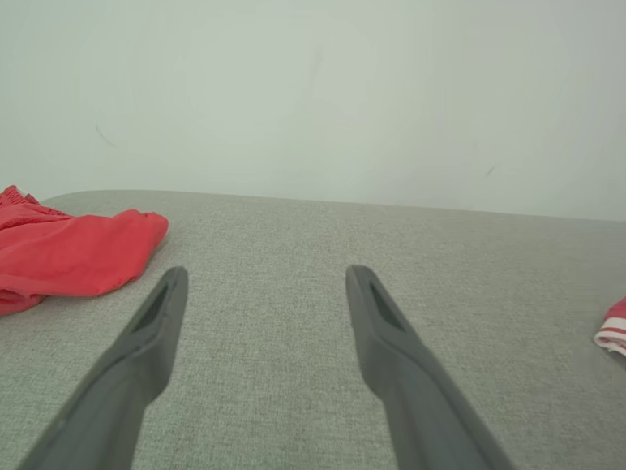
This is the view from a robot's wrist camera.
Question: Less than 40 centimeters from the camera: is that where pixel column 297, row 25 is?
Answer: no

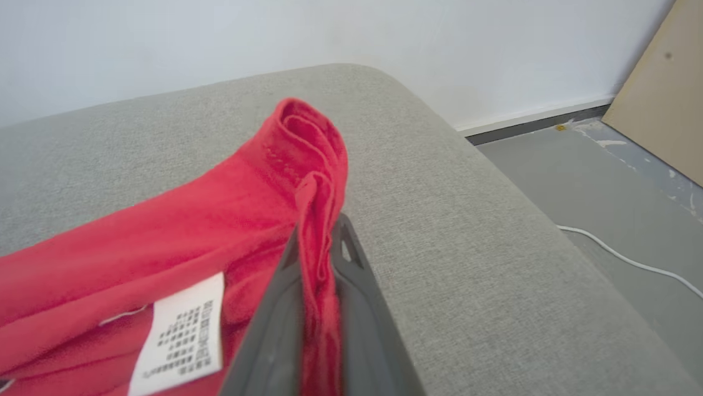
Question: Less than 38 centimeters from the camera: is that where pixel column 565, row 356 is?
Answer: yes

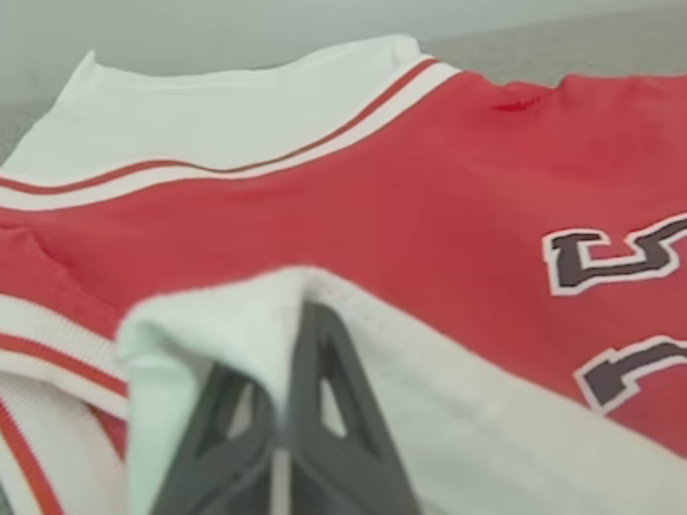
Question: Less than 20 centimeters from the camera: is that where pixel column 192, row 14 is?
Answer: no

